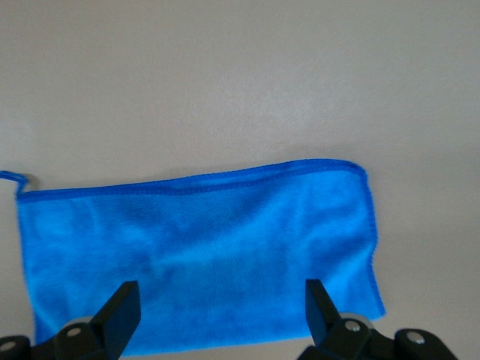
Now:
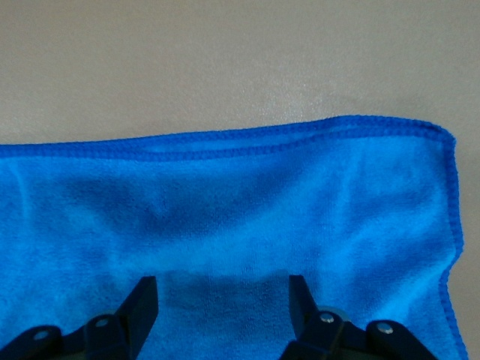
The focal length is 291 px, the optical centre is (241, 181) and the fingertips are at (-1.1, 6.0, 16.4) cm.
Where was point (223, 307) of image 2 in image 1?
[225, 286]
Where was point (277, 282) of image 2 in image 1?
[260, 268]
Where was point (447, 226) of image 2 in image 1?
[368, 227]
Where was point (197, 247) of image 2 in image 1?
[207, 248]
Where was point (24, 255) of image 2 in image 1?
[97, 258]
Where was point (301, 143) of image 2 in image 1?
[270, 179]
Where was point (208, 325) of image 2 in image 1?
[216, 298]
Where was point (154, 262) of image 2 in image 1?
[180, 259]
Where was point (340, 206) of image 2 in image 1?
[298, 218]
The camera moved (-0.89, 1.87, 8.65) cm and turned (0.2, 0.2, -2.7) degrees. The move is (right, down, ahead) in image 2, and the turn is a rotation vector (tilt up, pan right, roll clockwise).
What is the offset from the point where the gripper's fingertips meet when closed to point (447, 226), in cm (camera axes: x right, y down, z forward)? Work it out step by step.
Match in image 1: (368, 227)
Lens distortion: small
Without the rotation = (368, 227) rotated by (-0.2, -0.2, 2.7) degrees = (365, 234)
Disparity in x = 365 - 447 = -82 px
Pixels from centre = 365 - 241 = 124 px
Depth = (focal length × move right - pixels from centre × move ahead) / disparity = (291 × (-0.89) - 124 × 8.65) / (-82) = (-258.99 - 1072.6) / (-82) = -1331.59 / (-82) = 16.2 cm
Right of the camera = (x - centre x) × depth / focal length = (447 - 241) × 16.2 / 291 = 11.5 cm
Down from the camera = (y - centre y) × depth / focal length = (226 - 181) × 16.2 / 291 = 2.5 cm
From the fingertips = (right, down, depth) - fingertips = (11.5, 2.5, 16.2) - (-1.1, 6.0, 16.4) = (12.6, -3.5, -0.2) cm
Between the fingers? no
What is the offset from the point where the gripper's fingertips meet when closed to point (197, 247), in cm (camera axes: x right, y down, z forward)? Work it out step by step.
Match in image 1: (207, 248)
Lens distortion: small
Without the rotation = (207, 248) rotated by (-0.2, -0.2, 2.7) degrees = (203, 247)
Disparity in x = 203 - 197 = 6 px, too small to triangulate
Depth by eye ≈ 15.4 cm
Right of the camera = (x - centre x) × depth / focal length = (197 - 241) × 15.4 / 291 = -2.3 cm
Down from the camera = (y - centre y) × depth / focal length = (247 - 181) × 15.4 / 291 = 3.5 cm
From the fingertips = (right, down, depth) - fingertips = (-2.3, 3.5, 15.4) - (-1.1, 6.0, 16.4) = (-1.2, -2.5, -1.0) cm
Between the fingers? no
